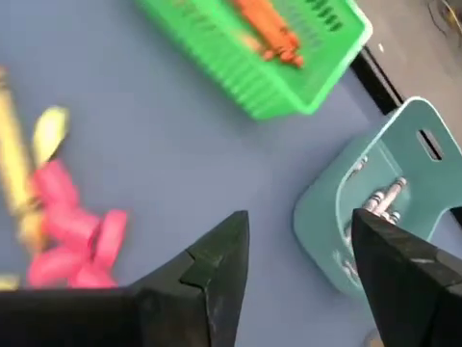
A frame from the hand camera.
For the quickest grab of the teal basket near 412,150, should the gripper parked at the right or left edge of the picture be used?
right
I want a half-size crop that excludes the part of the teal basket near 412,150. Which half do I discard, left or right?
right
